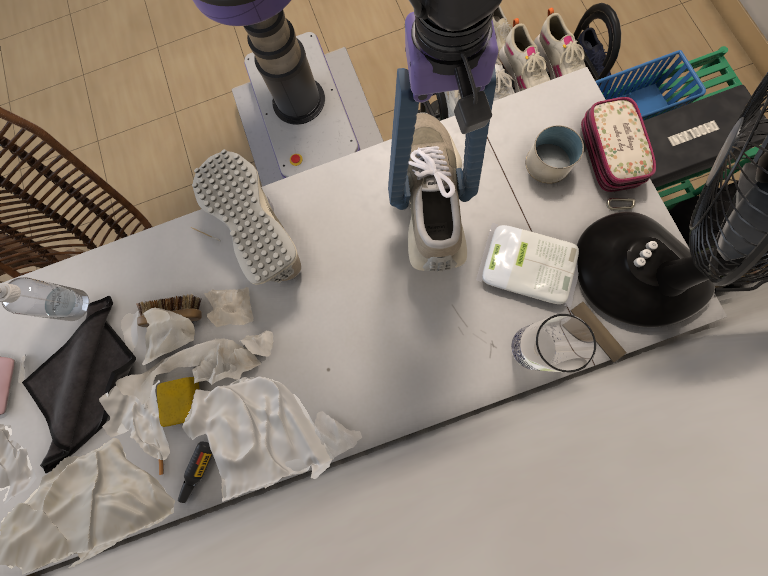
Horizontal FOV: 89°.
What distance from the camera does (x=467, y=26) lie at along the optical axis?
0.292 m

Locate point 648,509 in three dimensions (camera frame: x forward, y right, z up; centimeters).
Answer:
(20.7, 14.1, -11.8)

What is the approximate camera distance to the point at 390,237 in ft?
2.419

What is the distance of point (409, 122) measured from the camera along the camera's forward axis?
42.9cm

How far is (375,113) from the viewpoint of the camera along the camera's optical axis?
1.671 m

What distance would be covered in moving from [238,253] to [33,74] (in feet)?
6.859

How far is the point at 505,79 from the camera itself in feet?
3.358

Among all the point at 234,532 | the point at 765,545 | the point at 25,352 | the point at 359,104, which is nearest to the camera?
the point at 765,545

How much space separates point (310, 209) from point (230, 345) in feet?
0.975

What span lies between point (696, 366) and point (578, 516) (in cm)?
34.4

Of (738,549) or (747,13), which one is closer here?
(738,549)

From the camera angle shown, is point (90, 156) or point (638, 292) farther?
point (90, 156)

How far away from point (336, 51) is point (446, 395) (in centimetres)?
151.1

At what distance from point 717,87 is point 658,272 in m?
1.544

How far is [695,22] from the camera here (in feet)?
5.394

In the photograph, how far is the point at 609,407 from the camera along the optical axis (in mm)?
419

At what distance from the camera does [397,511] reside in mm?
342

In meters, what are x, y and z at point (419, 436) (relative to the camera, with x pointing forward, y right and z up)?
(0.657, 0.060, -0.252)

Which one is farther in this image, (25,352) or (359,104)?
(359,104)

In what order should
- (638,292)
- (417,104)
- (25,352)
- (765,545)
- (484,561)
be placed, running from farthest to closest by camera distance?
(25,352) → (638,292) → (417,104) → (484,561) → (765,545)

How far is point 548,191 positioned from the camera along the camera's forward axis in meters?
0.732

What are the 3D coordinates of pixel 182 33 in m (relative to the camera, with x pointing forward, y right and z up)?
(1.830, -0.951, 1.201)

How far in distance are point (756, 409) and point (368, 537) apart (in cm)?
30.4
